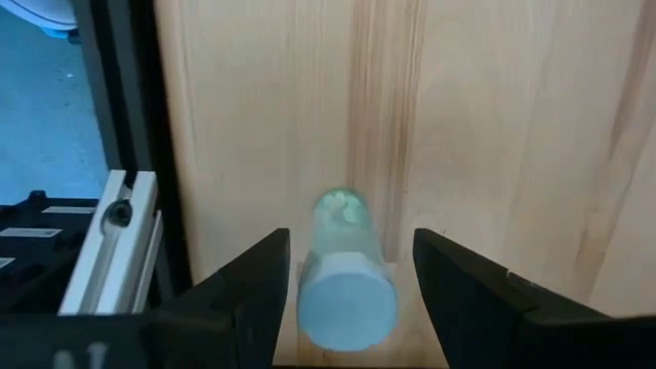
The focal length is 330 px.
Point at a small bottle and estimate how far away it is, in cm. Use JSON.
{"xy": [346, 293], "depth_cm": 7.8}
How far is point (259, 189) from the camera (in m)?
0.144
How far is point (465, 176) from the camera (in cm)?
13.6
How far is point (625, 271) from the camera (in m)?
0.147
